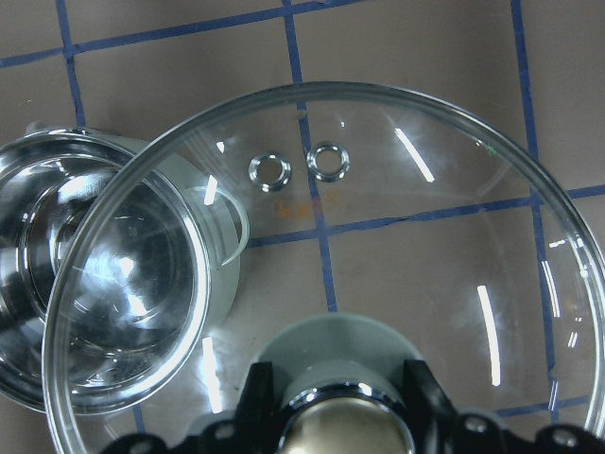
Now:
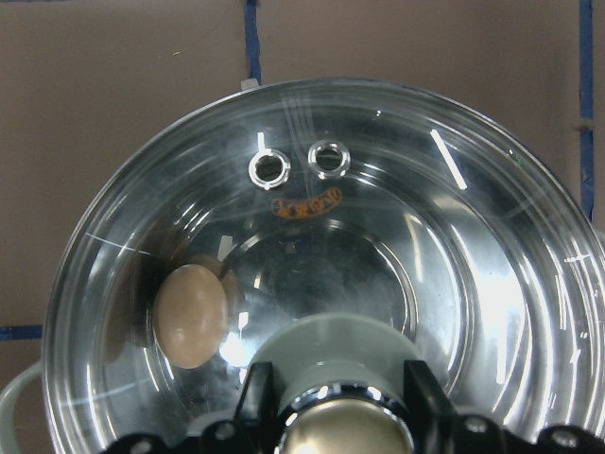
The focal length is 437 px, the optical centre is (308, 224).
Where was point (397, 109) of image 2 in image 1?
[85, 134]
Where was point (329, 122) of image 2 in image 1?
[62, 144]
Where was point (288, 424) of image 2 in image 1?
moved
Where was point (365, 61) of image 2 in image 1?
[147, 90]
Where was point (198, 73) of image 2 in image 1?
[44, 112]
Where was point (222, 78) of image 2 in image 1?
[59, 113]
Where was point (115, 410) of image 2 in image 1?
out of view
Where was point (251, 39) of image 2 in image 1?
[74, 85]
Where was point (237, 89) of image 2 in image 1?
[70, 119]
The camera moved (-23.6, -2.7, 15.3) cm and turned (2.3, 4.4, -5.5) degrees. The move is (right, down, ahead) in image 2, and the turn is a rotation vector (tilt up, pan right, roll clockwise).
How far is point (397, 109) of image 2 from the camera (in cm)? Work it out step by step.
Match in image 1: (85, 134)
Lens distortion: small
Without the rotation = (85, 134) rotated by (-2.3, -4.4, 5.5) degrees = (52, 125)
Parallax in x = 52 - 397 = -345 px
Pixels from centre = 52 - 308 = -256 px
Depth = (focal length × move right - pixels from centre × move ahead) / parallax = (437 × (-23.6) - (-256) × 15.3) / (-345) = (-10313.2 - (-3916.8)) / (-345) = -6396.4 / (-345) = 18.5 cm
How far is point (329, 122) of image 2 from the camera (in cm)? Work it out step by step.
Match in image 1: (62, 144)
Lens distortion: small
Without the rotation = (62, 144) rotated by (-2.3, -4.4, 5.5) degrees = (26, 133)
Parallax in x = 26 - 329 = -303 px
Pixels from centre = 26 - 308 = -282 px
Depth = (focal length × move right - pixels from centre × move ahead) / parallax = (437 × (-23.6) - (-282) × 15.3) / (-303) = (-10313.2 - (-4314.6)) / (-303) = -5998.6 / (-303) = 19.8 cm
